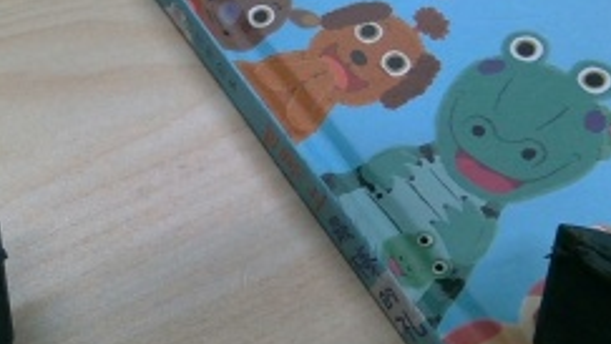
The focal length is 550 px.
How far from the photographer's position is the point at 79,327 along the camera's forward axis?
0.095 metres

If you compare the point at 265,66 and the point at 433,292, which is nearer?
the point at 433,292

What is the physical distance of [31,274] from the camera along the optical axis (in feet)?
0.319

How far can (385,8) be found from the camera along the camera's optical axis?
0.145 metres

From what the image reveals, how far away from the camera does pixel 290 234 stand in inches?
4.63

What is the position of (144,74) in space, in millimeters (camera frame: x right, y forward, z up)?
(-39, 131, 24)

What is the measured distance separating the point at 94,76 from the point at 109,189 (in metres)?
0.032

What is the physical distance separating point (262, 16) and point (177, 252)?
0.219ft

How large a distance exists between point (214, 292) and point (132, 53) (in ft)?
0.214

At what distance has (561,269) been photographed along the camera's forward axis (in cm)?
8.7

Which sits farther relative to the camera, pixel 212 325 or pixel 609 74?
pixel 609 74

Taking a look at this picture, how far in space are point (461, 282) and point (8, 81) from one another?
0.348ft

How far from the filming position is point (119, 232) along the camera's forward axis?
0.107 metres

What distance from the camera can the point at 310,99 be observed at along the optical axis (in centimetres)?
13.1

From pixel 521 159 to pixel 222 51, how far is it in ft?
0.232

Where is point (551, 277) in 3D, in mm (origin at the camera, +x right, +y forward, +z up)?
(37, 89, -16)

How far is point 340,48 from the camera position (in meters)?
0.138

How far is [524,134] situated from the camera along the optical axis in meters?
0.117

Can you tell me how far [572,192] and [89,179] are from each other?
96mm

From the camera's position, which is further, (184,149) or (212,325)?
(184,149)

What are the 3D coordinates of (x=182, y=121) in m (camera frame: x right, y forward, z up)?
(-0.029, 0.127, 0.012)
